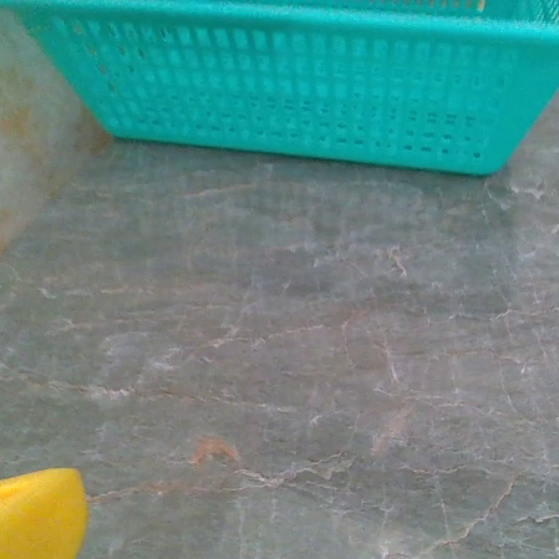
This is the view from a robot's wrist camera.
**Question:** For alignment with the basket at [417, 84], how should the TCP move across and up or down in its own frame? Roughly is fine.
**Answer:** 47 mm right and 63 mm up

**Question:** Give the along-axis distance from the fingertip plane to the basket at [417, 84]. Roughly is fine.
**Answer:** Around 211 mm

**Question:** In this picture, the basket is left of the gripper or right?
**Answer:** Right

